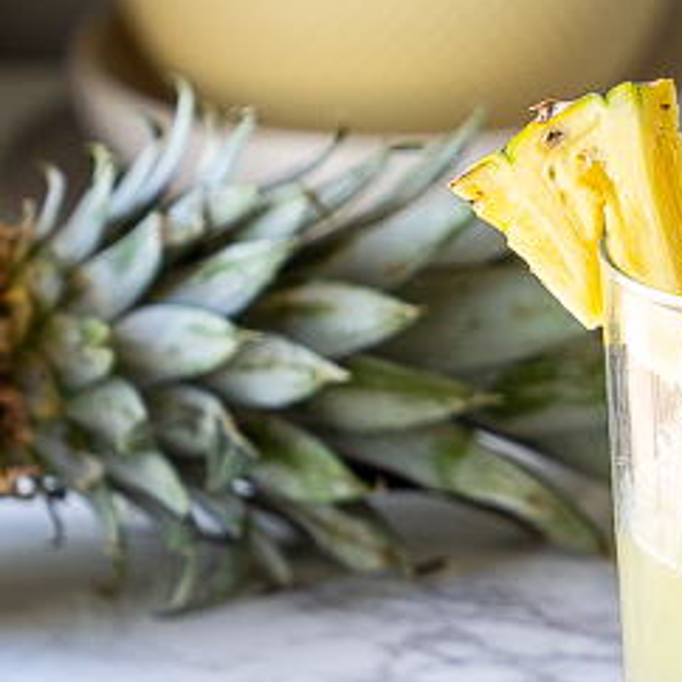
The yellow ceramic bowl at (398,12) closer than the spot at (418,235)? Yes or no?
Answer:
no
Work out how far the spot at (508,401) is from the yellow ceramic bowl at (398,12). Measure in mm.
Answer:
about 169 mm
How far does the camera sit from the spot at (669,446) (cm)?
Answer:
about 77.8 cm
